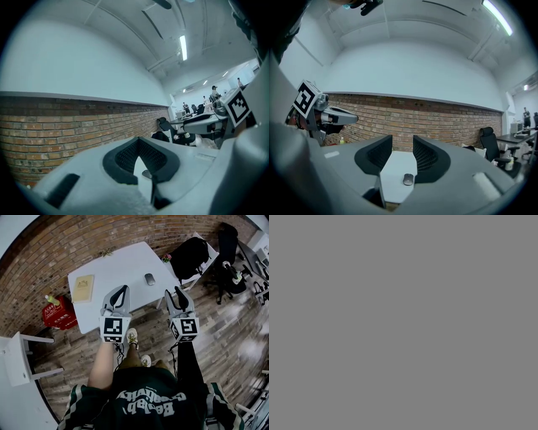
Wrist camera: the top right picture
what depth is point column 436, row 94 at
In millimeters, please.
About 733 mm from the camera.
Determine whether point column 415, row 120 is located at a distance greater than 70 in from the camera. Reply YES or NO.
NO
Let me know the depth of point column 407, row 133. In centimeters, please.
Approximately 74.7 cm.
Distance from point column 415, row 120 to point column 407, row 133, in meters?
About 0.201 m.
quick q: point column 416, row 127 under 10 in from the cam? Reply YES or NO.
NO
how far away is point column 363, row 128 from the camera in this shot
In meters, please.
It's 0.765 m away.
